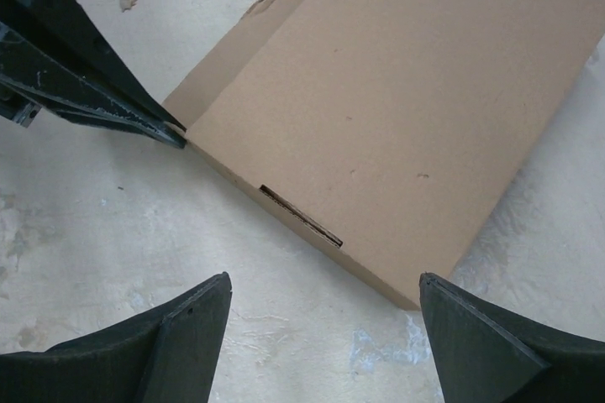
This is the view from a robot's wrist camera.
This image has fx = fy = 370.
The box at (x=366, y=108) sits 9.0 inches from the camera.
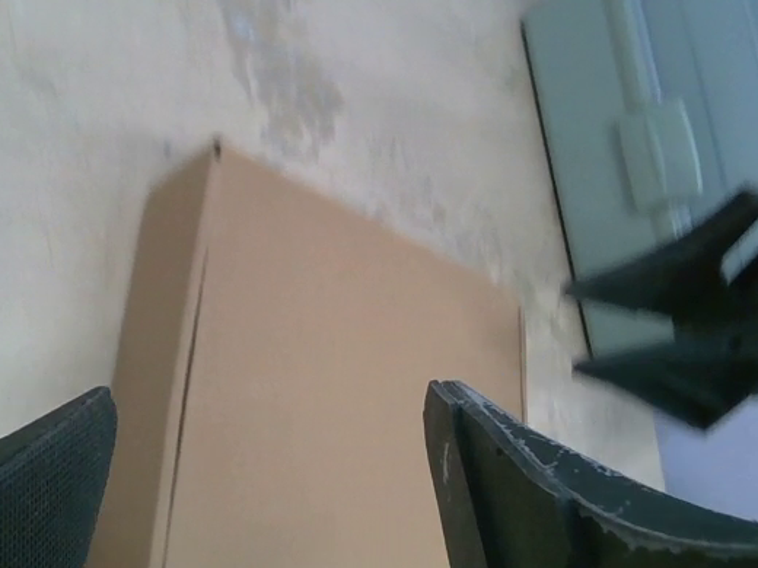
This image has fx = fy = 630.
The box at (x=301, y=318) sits 11.5 inches from the camera.
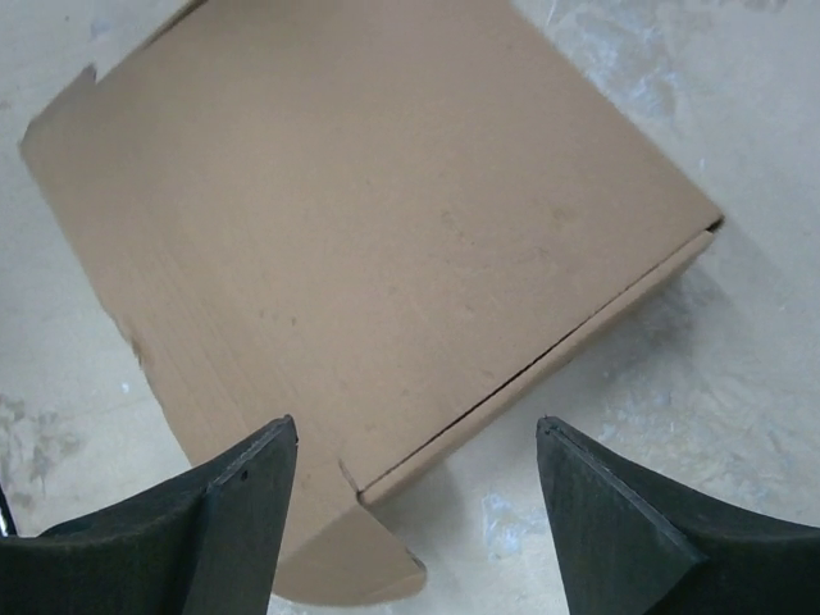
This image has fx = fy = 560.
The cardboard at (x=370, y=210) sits 9.7 inches from the camera.
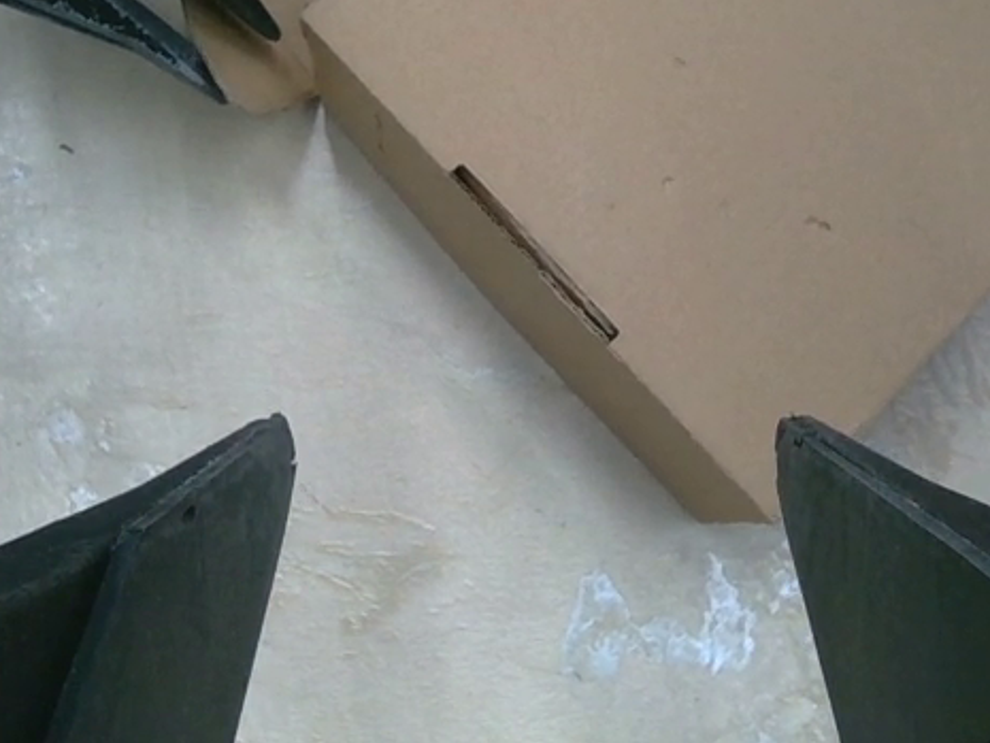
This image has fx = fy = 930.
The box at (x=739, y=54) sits 10.1 inches from the camera.
